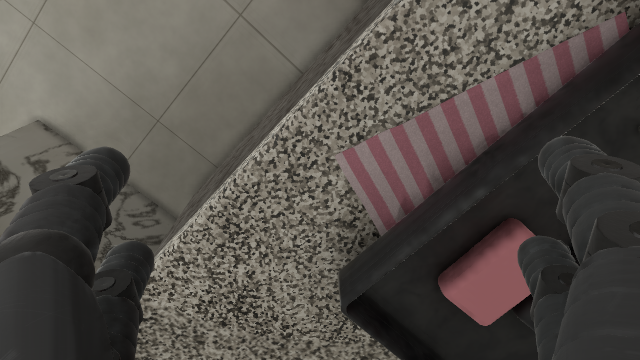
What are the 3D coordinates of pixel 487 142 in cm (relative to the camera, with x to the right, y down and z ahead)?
(18.9, -4.2, 44.3)

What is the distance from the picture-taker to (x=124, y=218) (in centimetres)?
130.8

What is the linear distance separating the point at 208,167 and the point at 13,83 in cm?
67.2

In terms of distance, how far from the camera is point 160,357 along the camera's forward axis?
0.61 meters

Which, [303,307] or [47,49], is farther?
[47,49]

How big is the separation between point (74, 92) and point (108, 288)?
142.3 centimetres

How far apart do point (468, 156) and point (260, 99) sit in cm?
93.8

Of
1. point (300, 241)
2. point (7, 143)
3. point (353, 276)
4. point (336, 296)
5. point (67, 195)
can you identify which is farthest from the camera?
point (7, 143)

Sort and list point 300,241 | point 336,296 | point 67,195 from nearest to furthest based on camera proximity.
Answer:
1. point 67,195
2. point 300,241
3. point 336,296

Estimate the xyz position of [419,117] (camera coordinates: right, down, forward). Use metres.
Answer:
(0.109, -0.068, 0.431)

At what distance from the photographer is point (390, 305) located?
1.638 feet

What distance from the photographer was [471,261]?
44.6cm

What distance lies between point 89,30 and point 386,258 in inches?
48.42

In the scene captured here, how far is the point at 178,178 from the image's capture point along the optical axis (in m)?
1.42

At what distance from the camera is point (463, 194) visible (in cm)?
39.6

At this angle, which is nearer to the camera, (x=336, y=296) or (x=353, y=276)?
(x=353, y=276)

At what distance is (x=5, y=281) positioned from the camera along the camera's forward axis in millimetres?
64

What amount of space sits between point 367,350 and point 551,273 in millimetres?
525

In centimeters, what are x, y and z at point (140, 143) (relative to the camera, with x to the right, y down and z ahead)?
(-62.2, -12.6, 136.1)

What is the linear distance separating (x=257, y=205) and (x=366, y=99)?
0.607 ft

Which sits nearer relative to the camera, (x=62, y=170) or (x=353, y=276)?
(x=62, y=170)

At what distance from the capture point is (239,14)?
3.847 feet

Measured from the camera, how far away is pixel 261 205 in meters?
0.49
